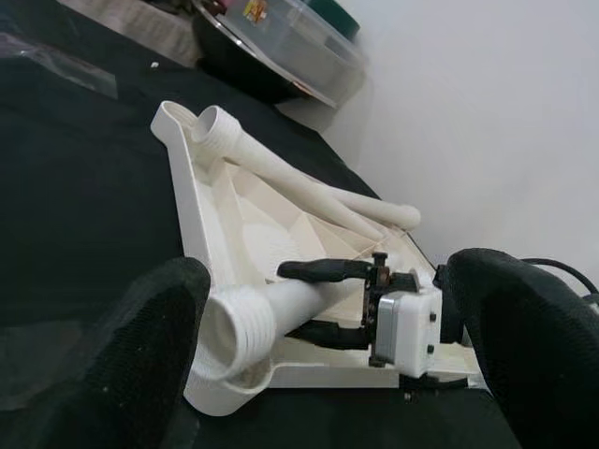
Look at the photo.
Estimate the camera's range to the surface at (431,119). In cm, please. around 85.7cm
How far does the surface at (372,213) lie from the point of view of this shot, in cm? around 65.9cm
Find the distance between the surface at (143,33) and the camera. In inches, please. around 34.8in
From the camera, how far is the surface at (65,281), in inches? around 9.4in
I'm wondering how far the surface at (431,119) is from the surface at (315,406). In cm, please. around 72.8cm
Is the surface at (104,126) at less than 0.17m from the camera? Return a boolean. false
